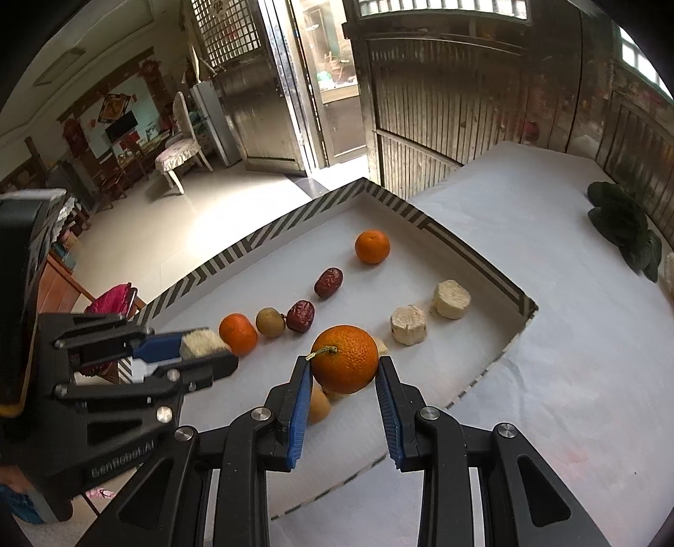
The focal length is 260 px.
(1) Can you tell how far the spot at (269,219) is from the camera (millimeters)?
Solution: ~1589 mm
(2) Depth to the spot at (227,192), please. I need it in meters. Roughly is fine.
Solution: ~1.92 m
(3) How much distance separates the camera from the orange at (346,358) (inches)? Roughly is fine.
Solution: ~4 in
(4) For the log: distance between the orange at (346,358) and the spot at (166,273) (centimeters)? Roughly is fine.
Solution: ~183 cm
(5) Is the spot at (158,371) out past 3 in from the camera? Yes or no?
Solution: yes
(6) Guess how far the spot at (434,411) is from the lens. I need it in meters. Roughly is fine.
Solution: ~0.08 m
